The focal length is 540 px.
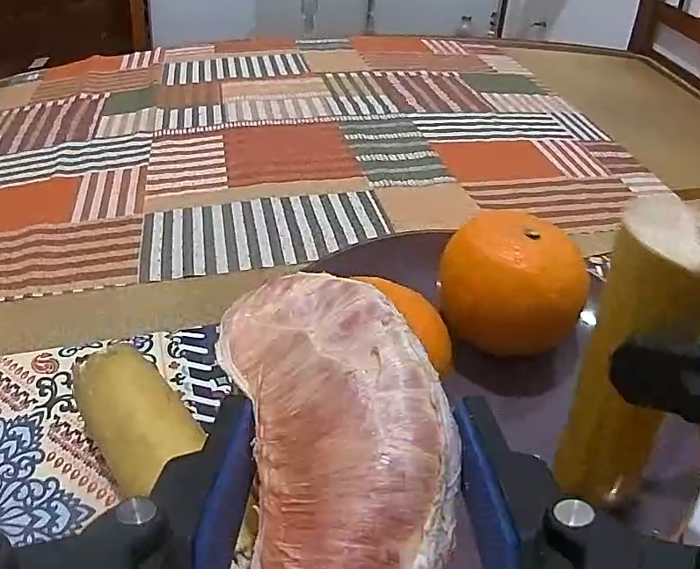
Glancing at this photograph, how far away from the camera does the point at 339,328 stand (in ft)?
0.397

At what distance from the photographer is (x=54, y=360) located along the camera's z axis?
9.22 inches

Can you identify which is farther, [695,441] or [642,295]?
[695,441]

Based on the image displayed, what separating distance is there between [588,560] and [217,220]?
0.606m

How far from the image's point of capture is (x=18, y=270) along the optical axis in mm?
542

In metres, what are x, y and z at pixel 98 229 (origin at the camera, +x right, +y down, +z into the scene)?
(-0.304, -0.065, 0.604)

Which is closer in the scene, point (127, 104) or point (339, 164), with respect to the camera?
point (339, 164)

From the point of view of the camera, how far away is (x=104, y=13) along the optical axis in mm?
2107

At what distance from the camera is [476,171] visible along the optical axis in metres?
0.749

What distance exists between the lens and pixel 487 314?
8.39 inches

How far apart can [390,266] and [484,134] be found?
654 millimetres

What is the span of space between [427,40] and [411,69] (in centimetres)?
23.6

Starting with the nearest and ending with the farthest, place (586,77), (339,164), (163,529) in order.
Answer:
(163,529) → (339,164) → (586,77)

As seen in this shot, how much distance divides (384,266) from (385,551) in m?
0.184

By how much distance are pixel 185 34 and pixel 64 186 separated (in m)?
1.401

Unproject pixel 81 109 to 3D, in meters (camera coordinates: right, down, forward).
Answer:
(-0.486, -0.313, 0.855)

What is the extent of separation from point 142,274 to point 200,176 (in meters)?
0.199

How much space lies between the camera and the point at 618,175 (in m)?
0.785

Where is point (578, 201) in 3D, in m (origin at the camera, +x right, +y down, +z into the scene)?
(0.323, -0.116, 0.714)

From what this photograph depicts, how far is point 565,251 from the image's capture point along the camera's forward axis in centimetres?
21.5

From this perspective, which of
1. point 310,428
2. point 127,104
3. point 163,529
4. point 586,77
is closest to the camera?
point 163,529

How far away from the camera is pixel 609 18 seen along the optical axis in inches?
60.69

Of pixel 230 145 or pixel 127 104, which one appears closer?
pixel 230 145
